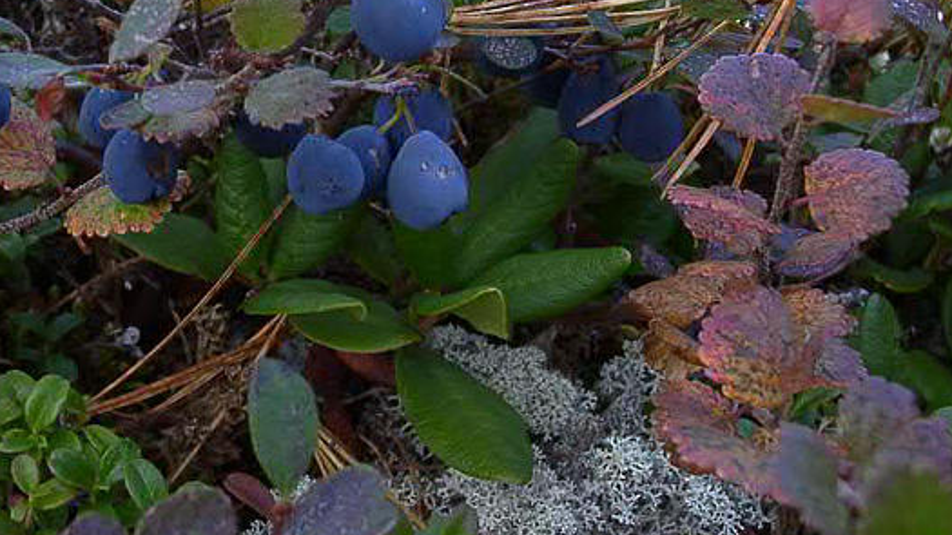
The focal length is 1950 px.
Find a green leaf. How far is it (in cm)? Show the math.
Position in the image: (555, 280)
Endpoints: (479, 283), (630, 263)
Size in the image = √((630 − 479)² + (283 − 263)²) = 152 px
Actual size ≈ 1.9 cm
Depth = focal length × actual size / size in the image = 1950 × 1.9 / 152 = 24.4 cm
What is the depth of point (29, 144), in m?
0.237
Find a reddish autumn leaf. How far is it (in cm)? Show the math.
Position in the image: (771, 349)
Endpoints: (699, 336), (856, 363)
Size in the image = √((856 − 699)² + (363 − 336)²) = 159 px
Actual size ≈ 1.7 cm
Depth = focal length × actual size / size in the image = 1950 × 1.7 / 159 = 20.8 cm
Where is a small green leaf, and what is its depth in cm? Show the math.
Position in the image: (281, 423)
Endpoints: (274, 359), (289, 494)
Size in the image = √((289 − 274)² + (494 − 359)²) = 136 px
Actual size ≈ 1.5 cm
Depth = focal length × actual size / size in the image = 1950 × 1.5 / 136 = 21.5 cm
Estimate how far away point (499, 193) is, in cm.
26.5
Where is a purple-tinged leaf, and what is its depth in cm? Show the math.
Position in the image: (753, 93)
Endpoints: (699, 95), (807, 91)
Size in the image = √((807 − 699)² + (95 − 91)²) = 108 px
Actual size ≈ 1.2 cm
Depth = focal length × actual size / size in the image = 1950 × 1.2 / 108 = 21.7 cm
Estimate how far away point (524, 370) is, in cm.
25.8
